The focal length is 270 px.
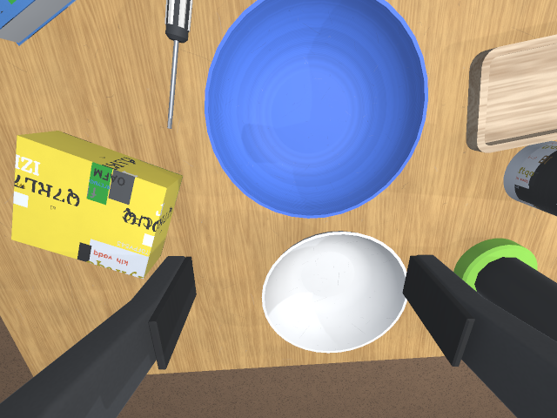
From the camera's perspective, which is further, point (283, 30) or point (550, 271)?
point (550, 271)

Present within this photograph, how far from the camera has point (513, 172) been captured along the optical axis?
0.287 meters

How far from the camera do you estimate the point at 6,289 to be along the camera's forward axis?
0.341 m

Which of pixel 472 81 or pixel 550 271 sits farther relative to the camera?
pixel 550 271

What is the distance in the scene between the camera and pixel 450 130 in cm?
28.1

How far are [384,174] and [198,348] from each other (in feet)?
1.111

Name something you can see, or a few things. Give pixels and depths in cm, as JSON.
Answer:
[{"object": "bowl", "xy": [316, 103], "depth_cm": 26.5}, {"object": "screwdriver", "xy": [178, 34], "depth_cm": 23.0}, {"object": "tray", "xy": [513, 96], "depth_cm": 26.7}, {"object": "box", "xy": [91, 202], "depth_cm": 25.0}]

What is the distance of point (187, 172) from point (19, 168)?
0.141 m

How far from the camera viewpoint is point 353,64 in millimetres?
250

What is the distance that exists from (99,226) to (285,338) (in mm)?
232

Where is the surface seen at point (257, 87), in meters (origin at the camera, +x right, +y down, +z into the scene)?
(-0.020, -0.115, 0.256)

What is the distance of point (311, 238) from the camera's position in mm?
270

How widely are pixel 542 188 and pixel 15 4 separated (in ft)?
1.582

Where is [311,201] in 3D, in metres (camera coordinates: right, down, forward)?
(0.033, -0.008, 0.275)

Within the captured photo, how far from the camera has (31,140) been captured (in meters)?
0.230

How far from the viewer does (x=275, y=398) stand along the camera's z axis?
54.65 inches

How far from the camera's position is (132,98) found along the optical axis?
0.868ft

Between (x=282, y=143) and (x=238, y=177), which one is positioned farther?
(x=282, y=143)
